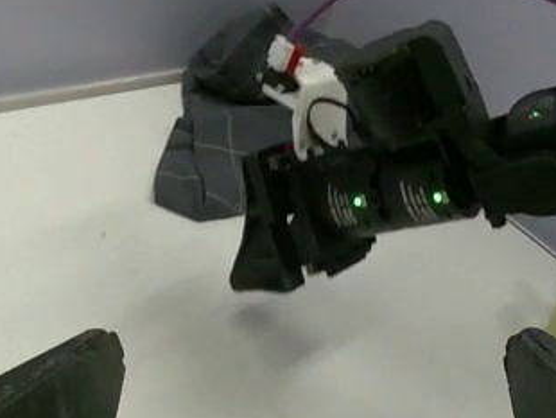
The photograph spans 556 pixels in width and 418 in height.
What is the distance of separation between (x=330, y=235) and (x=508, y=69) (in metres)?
0.485

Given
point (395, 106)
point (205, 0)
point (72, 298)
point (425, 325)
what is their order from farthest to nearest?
1. point (205, 0)
2. point (425, 325)
3. point (72, 298)
4. point (395, 106)

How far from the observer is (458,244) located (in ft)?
2.522

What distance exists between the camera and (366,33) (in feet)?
3.284

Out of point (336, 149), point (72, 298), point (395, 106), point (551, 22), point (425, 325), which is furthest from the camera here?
point (551, 22)

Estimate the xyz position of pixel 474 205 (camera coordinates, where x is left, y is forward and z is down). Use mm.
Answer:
(-123, 432, -2)

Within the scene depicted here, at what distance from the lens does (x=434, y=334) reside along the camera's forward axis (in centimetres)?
64.0

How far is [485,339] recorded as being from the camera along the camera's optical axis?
0.654m

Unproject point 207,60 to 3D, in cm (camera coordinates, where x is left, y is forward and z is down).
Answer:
(8.2, 85.3, -17.4)

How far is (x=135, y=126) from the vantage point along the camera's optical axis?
76.1 cm

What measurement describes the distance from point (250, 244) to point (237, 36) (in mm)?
385

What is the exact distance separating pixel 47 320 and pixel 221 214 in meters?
0.211

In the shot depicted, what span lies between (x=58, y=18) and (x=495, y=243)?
52.7cm

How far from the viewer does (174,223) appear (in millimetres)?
653

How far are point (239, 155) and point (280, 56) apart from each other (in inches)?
10.47

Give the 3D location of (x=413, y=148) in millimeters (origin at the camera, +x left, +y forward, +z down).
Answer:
(-84, 432, -37)

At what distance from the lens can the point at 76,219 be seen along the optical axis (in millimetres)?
623

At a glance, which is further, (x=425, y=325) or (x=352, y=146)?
(x=425, y=325)

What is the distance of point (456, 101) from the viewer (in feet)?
1.317

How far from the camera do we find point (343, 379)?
56.3cm

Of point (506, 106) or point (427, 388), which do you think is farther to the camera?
point (506, 106)

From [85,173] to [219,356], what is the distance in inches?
9.44

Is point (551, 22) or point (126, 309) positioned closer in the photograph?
point (126, 309)
